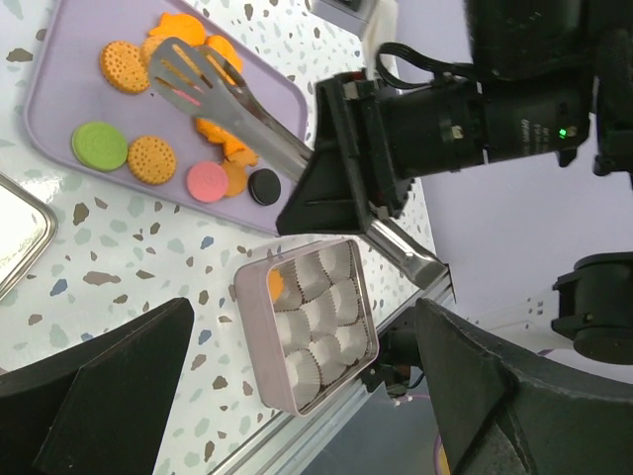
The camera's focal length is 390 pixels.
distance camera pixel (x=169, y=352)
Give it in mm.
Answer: 125 mm.
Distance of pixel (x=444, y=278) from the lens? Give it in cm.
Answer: 88.4 cm.
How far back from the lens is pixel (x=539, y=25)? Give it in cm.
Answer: 17.3 cm.
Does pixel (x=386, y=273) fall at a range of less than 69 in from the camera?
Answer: Yes.
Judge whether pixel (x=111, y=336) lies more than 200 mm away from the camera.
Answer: No.
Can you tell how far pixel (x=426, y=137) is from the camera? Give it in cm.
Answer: 23.4 cm.
